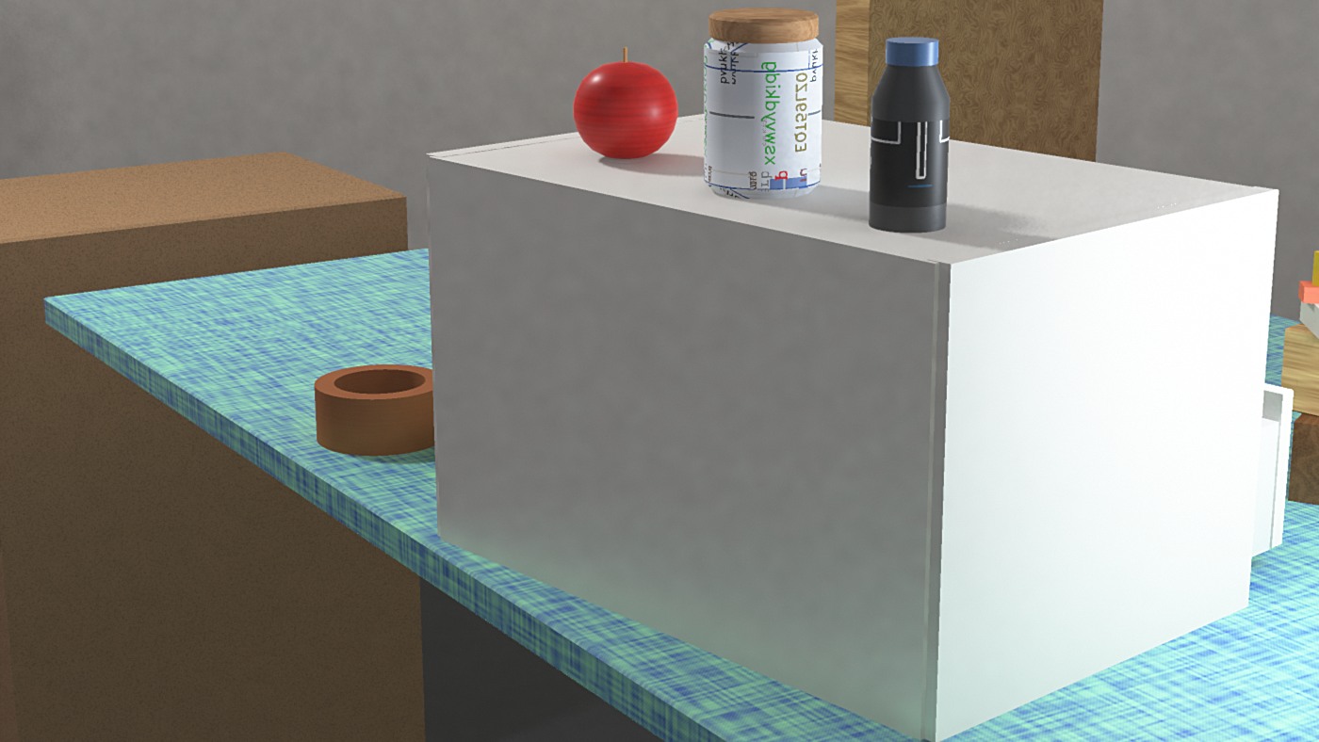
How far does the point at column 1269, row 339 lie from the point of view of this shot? 2.1 m
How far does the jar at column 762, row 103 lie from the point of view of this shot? 1.3 m
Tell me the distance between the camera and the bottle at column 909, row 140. 1.3 m
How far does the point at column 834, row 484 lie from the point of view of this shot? 1.3 m
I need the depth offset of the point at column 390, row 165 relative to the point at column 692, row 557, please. 4.2 m
